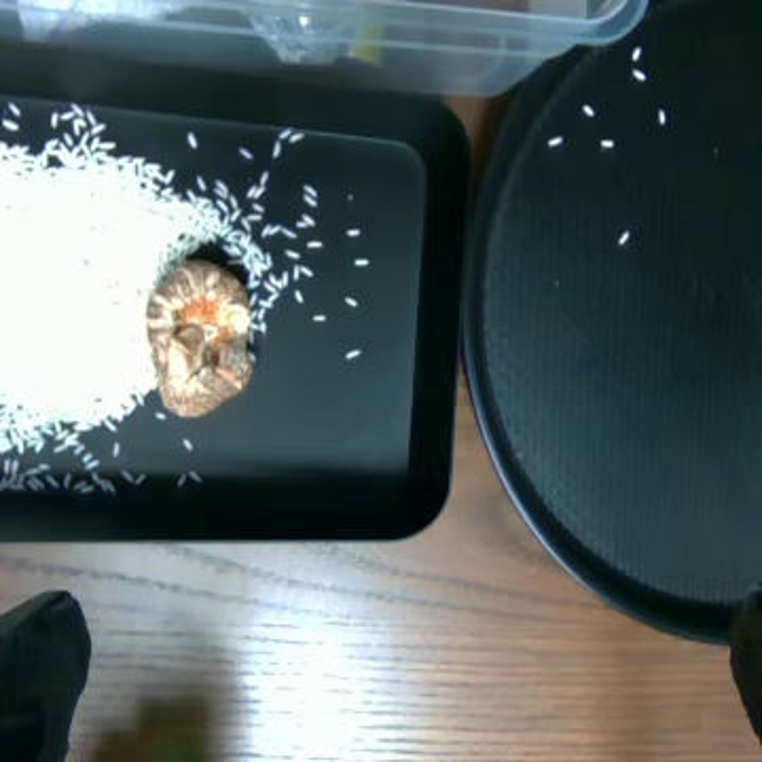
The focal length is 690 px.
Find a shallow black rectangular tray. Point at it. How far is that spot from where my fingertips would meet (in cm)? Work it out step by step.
Where the fingertips would meet: at (405, 624), depth ≈ 9.5 cm
Shallow black rectangular tray: at (324, 451), depth ≈ 32.3 cm
Forward = object depth − fingertip depth = 32.3 − 9.5 = 22.8 cm
Right of the fingertips ≈ -4.0 cm
Down from the fingertips ≈ -0.1 cm
Distance = √(forward² + right² + down²) = √(22.8² + (-4.0)² + (-0.1)²) = 23.1 cm
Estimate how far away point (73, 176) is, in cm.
28.7
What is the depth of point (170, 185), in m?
0.295
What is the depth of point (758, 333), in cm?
36.5
